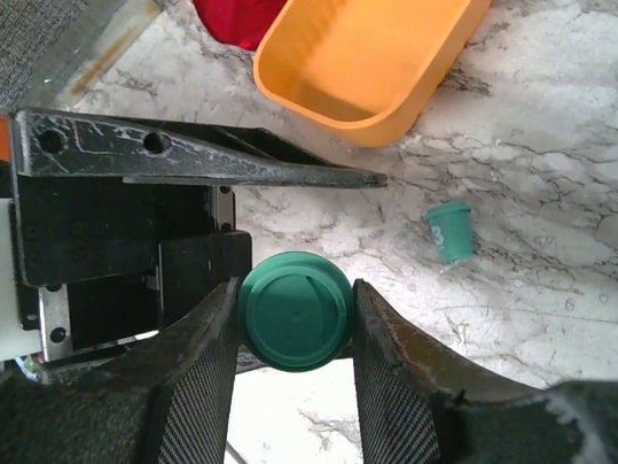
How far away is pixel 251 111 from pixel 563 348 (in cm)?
36.8

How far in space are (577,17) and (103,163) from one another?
0.407m

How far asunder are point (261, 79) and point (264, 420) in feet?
1.002

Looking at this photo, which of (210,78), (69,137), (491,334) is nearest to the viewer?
(69,137)

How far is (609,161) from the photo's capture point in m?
0.339

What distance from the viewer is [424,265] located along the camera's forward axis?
0.371 m

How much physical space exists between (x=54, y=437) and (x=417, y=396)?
0.144ft

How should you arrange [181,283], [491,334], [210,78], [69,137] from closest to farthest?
[69,137], [181,283], [491,334], [210,78]

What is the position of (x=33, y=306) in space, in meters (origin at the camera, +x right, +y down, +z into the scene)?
(-0.104, 0.028, 0.167)

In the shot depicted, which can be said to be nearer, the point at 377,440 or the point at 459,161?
the point at 377,440

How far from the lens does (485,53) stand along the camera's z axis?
1.330 feet

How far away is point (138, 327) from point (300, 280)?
0.332ft

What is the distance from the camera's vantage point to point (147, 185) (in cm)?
18.1

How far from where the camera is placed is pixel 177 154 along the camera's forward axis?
0.156 metres

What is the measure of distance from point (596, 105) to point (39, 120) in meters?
0.384

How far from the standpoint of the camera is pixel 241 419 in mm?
396

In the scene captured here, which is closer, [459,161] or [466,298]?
[466,298]

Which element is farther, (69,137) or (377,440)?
(69,137)

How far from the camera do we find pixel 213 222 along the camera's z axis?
0.215 metres

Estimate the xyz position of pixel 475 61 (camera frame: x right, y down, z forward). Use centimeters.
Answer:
(14.9, -15.3, 40.7)

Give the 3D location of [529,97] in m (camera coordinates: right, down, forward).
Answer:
(0.184, -0.113, 0.378)

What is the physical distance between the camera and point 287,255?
13.4 cm

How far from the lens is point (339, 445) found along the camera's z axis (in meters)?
0.355
